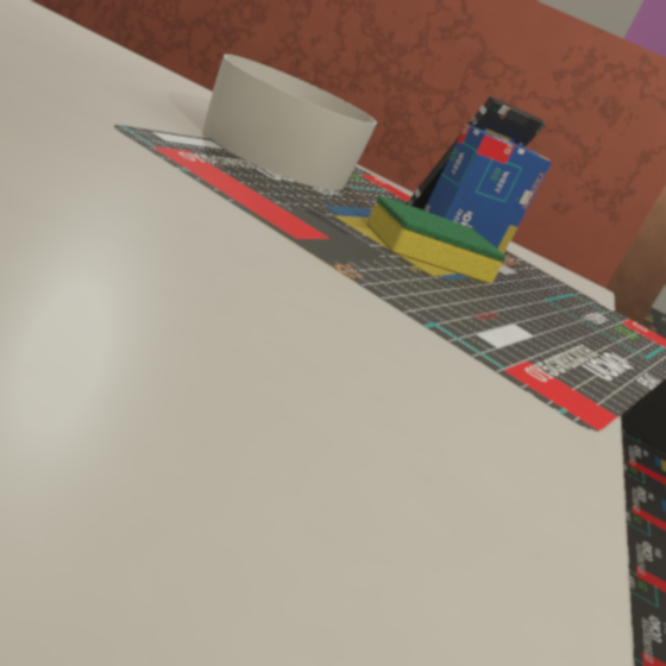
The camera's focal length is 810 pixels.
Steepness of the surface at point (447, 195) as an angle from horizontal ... 89 deg
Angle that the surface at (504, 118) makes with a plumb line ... 19 deg
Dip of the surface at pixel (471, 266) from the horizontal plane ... 90 deg
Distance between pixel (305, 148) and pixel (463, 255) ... 171 millimeters
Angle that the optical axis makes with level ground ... 20 deg
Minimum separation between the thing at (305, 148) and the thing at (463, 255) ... 73 millimeters
